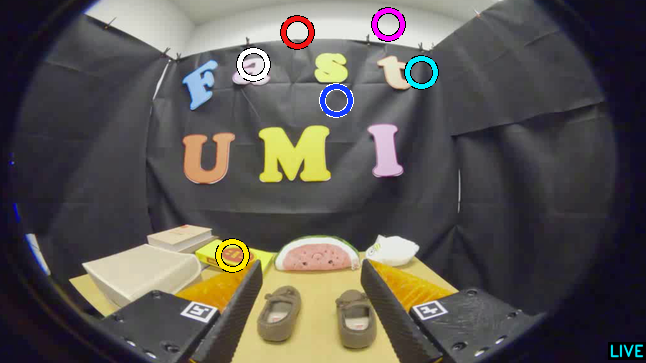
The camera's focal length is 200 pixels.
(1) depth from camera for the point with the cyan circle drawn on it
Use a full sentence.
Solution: The z-distance from the camera to the point with the cyan circle drawn on it is 0.980 metres.
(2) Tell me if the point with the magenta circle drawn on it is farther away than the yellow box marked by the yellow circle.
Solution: Yep
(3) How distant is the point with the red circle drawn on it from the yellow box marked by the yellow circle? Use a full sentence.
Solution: The yellow box marked by the yellow circle and the point with the red circle drawn on it sit about 1.556 metres from each other.
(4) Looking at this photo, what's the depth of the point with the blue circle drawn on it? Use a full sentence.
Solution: The point with the blue circle drawn on it appears at a camera distance of 1.012 metres.
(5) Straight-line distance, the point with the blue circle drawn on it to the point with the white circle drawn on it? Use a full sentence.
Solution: The straight-line distance between the point with the blue circle drawn on it and the point with the white circle drawn on it is 0.603 metres.
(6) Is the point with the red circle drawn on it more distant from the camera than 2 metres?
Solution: Nope
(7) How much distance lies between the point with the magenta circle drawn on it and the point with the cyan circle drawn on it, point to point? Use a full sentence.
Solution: From the point with the magenta circle drawn on it to the point with the cyan circle drawn on it it is 0.613 metres.
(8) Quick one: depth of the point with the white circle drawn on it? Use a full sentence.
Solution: The point with the white circle drawn on it appears at a camera distance of 1.010 metres.
